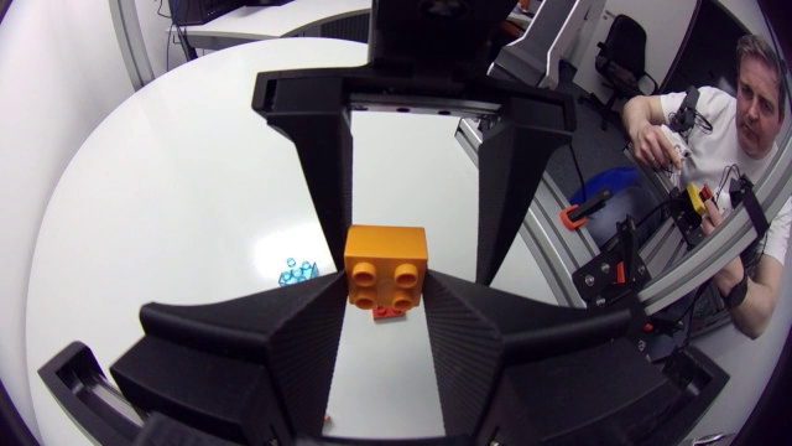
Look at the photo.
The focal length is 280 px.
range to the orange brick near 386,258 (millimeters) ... 106
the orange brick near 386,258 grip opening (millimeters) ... 32
